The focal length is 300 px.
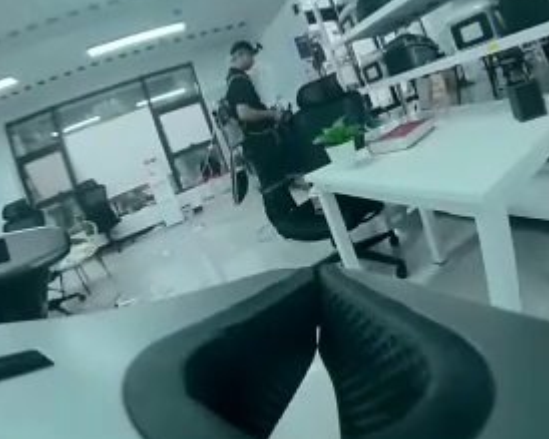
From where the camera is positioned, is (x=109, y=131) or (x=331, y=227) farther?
(x=109, y=131)

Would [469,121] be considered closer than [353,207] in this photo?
Yes

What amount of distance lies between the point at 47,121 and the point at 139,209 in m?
2.257

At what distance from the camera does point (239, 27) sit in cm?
506.4

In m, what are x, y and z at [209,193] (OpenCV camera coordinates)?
(-1.169, -0.439, 5.505)

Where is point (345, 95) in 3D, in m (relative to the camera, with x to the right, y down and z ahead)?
(0.422, -0.728, 1.664)

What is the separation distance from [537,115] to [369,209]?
99.6 centimetres

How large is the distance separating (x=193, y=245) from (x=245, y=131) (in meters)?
2.007

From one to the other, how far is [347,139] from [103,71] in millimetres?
5362

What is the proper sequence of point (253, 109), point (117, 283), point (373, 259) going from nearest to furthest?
point (373, 259) → point (253, 109) → point (117, 283)

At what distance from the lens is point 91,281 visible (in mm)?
3773

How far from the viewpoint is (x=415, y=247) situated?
1904 millimetres

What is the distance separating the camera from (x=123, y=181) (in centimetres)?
517.3

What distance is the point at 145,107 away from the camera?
197.40 inches

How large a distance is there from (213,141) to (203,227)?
1.830 m

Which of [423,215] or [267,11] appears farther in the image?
[267,11]

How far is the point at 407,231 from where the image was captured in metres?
2.128

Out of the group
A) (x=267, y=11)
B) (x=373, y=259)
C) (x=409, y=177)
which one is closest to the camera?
(x=409, y=177)

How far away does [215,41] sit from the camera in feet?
16.515

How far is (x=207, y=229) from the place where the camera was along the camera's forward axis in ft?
14.146

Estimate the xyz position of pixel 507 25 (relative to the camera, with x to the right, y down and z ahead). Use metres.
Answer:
(1.091, -0.834, 0.952)

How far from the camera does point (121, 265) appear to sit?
406.8cm

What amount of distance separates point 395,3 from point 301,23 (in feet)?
16.479
